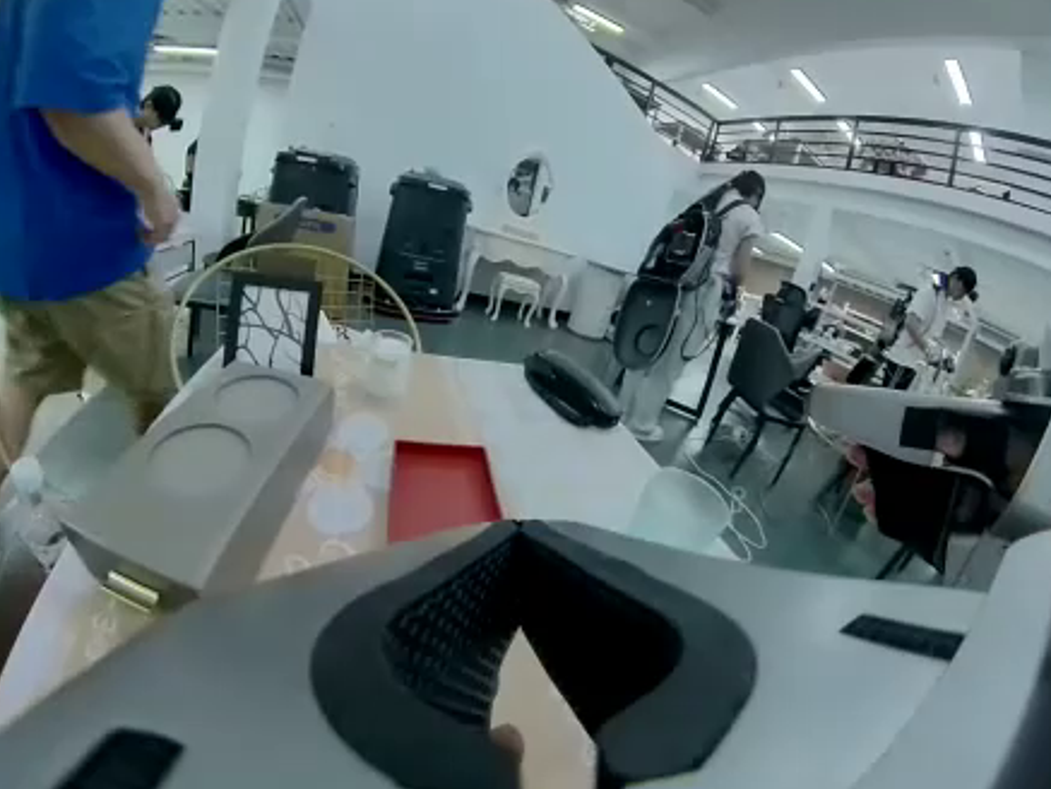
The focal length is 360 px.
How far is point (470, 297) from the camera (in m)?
3.332
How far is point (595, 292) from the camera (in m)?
3.383
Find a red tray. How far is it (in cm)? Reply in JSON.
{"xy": [446, 491], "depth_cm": 34.3}
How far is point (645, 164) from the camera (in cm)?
348.7
